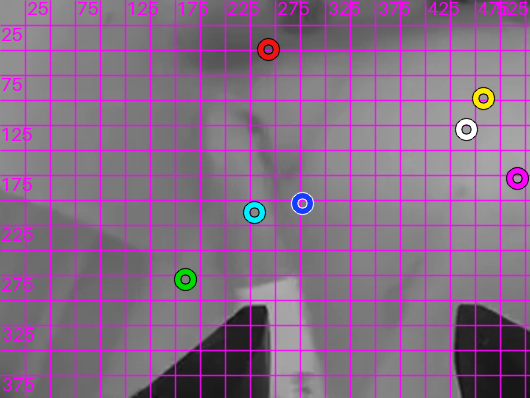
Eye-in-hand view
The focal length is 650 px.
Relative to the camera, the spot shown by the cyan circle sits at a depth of 125 mm.
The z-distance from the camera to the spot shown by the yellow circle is 130 mm.
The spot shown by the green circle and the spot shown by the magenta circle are 72 mm apart.
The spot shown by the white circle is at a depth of 131 mm.
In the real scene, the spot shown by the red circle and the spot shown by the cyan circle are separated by 31 mm, point to point.
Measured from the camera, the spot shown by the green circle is 136 mm away.
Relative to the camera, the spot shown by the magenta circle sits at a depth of 131 mm.
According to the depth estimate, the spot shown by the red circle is 125 mm from the camera.
